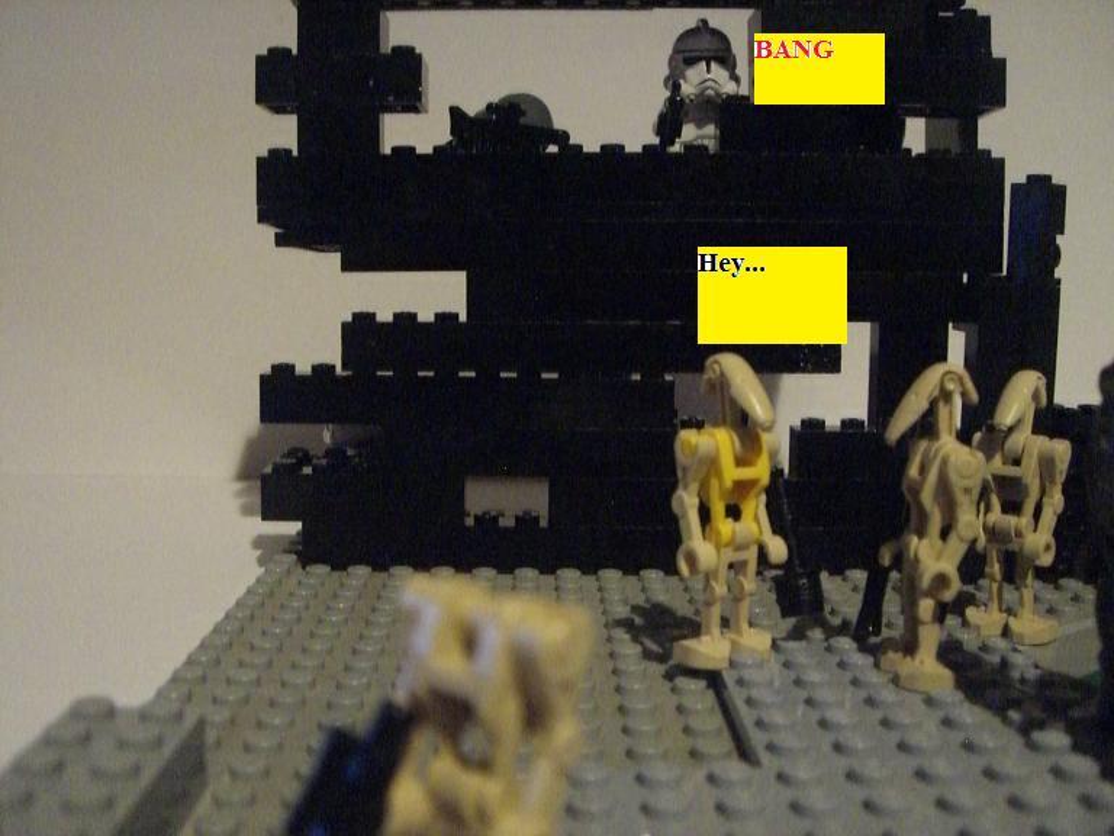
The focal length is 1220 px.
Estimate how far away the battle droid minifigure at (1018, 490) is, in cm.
19.3
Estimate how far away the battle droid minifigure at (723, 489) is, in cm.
18.0
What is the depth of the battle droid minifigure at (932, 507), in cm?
17.3
